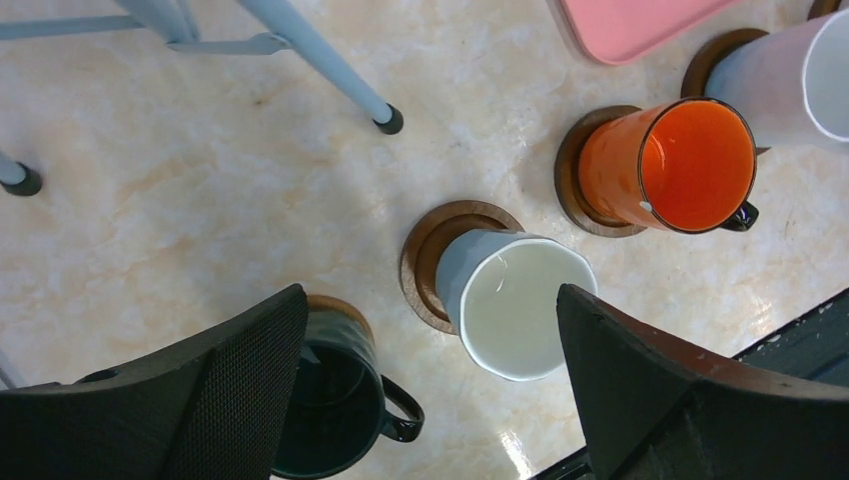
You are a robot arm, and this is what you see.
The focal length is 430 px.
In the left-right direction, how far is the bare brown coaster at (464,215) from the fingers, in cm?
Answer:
right: 2.5
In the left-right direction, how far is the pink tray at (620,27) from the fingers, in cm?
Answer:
right: 15.3
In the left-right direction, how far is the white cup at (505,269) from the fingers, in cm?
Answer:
right: 4.3
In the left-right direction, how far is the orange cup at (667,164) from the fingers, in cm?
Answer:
right: 18.5
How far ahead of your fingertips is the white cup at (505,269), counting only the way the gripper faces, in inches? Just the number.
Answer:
2.8
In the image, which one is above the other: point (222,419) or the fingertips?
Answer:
the fingertips
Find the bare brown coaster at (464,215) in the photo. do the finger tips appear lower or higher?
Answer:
lower
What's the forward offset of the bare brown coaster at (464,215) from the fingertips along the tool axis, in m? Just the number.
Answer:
0.152
